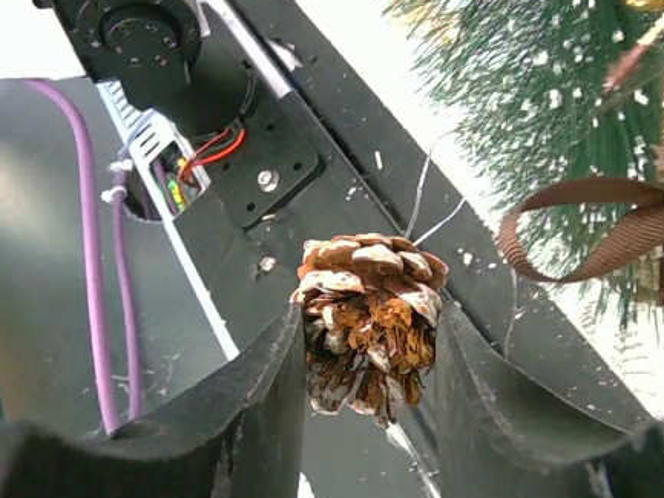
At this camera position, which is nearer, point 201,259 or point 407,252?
point 407,252

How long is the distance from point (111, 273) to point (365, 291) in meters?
0.35

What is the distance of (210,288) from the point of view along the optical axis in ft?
1.29

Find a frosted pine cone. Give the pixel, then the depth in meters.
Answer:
(368, 316), 0.131 meters

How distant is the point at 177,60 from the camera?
336 millimetres

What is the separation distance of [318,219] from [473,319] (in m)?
0.12

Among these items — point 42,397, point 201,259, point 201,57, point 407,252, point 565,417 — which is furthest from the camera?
point 42,397

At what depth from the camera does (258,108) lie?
0.42 m

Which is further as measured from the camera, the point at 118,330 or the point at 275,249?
the point at 118,330

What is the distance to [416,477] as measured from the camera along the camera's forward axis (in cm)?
29.7

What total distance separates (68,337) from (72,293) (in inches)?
1.31

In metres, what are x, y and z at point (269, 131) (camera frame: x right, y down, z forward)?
(-0.042, -0.079, 0.406)

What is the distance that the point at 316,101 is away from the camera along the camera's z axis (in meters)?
0.41

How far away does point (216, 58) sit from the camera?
0.39 meters

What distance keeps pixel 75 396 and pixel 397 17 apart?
0.34m

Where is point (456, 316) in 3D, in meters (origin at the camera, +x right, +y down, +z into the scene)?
(0.027, 0.014, 0.128)

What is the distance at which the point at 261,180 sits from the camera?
1.296 ft

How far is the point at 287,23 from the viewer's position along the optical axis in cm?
44.7
